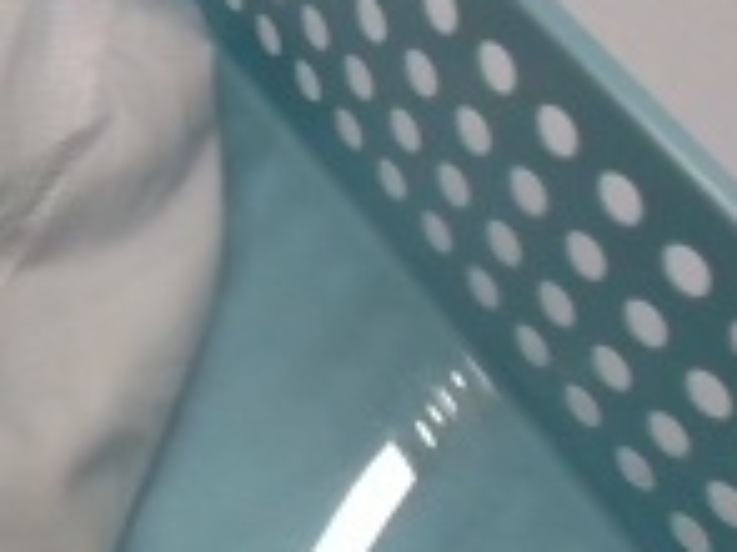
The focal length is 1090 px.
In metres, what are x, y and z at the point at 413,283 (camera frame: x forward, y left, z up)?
(0.233, -0.009, -0.002)

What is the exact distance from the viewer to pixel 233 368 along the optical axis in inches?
8.64

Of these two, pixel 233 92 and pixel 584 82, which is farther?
pixel 233 92

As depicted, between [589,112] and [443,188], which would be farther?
[443,188]

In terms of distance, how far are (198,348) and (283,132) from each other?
57mm

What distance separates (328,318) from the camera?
228mm

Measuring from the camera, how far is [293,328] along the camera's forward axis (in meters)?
0.23

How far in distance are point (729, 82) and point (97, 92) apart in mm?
154

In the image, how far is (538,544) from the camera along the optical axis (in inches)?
8.17

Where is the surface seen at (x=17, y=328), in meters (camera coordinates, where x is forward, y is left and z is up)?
(0.197, 0.064, -0.010)

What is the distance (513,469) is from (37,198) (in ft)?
0.34

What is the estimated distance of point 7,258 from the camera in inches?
7.96

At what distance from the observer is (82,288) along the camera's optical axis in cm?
20.6

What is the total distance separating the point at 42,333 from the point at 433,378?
78 millimetres

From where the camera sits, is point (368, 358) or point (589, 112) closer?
point (589, 112)

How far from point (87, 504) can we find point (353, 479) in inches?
2.10

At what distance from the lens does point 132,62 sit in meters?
0.22

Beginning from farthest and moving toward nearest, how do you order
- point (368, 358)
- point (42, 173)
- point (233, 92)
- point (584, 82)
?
point (233, 92)
point (368, 358)
point (42, 173)
point (584, 82)

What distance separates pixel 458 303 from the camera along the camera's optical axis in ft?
0.73

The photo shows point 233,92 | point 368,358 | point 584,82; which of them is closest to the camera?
point 584,82

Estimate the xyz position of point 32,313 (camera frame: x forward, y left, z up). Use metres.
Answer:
(0.200, 0.062, -0.007)

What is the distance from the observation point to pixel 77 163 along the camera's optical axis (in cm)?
20.7
